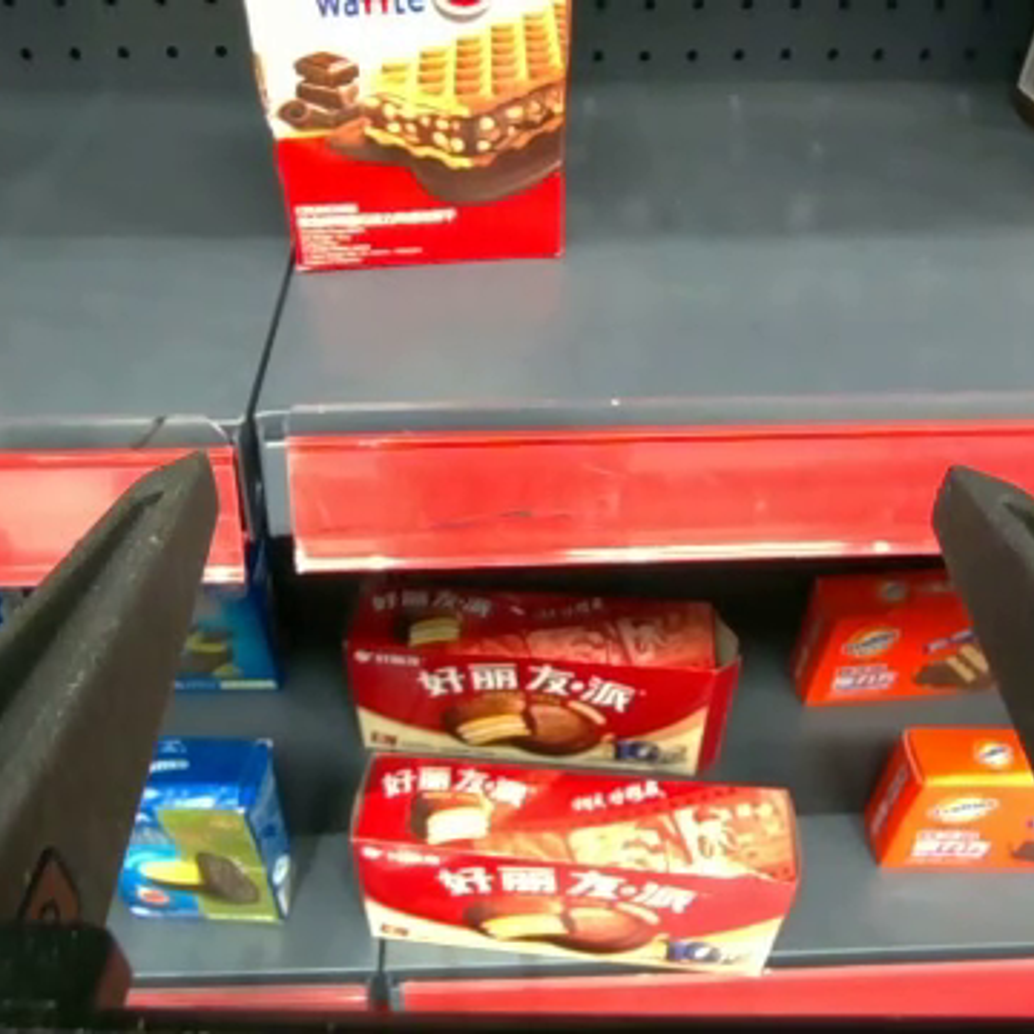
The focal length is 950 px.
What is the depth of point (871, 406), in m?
0.27
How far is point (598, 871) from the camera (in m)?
0.47
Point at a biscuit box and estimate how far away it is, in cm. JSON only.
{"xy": [598, 865], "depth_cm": 46.7}
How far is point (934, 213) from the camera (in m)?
0.36
